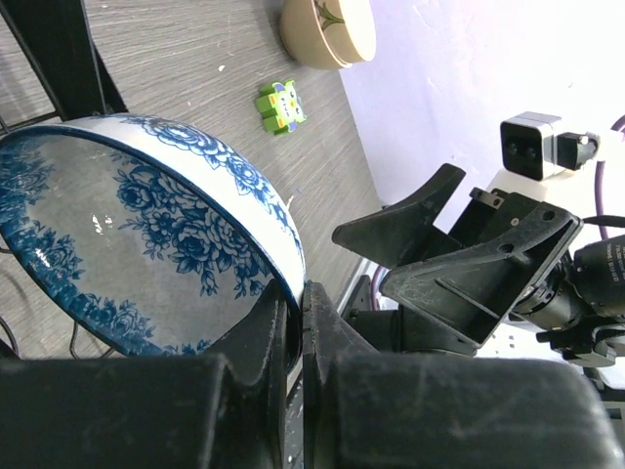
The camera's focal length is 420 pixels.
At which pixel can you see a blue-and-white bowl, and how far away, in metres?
column 145, row 243, 0.176 metres
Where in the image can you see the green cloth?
no green cloth visible
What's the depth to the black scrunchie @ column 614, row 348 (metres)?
not in this picture
